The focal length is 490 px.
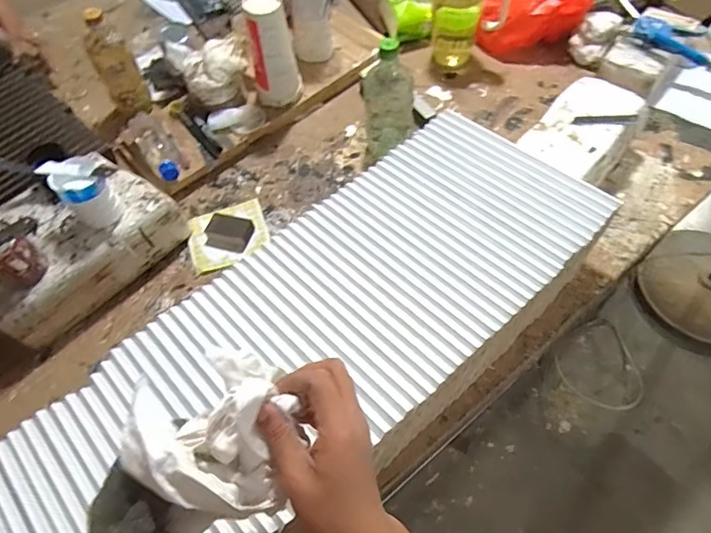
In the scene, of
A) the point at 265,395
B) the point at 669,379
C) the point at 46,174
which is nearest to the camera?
the point at 265,395

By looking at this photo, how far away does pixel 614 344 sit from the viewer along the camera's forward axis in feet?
4.574

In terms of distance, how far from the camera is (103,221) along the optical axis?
25.30 inches

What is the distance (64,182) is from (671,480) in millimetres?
1454

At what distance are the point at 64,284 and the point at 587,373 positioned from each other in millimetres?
1279

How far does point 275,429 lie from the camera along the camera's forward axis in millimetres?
335

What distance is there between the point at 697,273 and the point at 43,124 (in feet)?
5.316

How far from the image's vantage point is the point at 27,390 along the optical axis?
61.9 cm

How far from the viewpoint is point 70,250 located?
24.83 inches

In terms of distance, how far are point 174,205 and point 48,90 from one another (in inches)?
11.52

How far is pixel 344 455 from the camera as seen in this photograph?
1.064 feet

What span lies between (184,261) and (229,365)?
40.2cm

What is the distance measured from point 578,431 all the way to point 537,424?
0.333ft

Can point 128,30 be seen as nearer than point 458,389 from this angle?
No

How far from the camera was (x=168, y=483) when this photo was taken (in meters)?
0.342

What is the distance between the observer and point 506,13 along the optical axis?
842 mm

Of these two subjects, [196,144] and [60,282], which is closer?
[60,282]

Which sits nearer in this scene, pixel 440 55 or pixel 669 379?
pixel 440 55

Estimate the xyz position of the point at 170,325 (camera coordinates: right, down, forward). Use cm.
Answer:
(-22.5, 7.2, 60.0)

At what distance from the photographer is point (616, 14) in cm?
86.8

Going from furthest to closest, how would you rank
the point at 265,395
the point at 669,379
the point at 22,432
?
the point at 669,379, the point at 22,432, the point at 265,395

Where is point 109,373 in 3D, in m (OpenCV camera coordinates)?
(-0.282, 0.123, 0.564)

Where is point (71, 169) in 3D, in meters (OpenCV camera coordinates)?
(-0.340, -0.116, 0.589)
